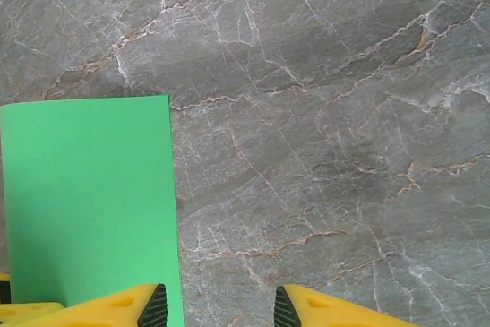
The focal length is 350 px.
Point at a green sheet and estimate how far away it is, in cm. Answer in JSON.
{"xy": [89, 175], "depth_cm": 17.0}
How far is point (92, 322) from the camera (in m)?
0.07
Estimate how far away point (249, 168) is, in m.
0.15
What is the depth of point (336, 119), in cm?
14.3
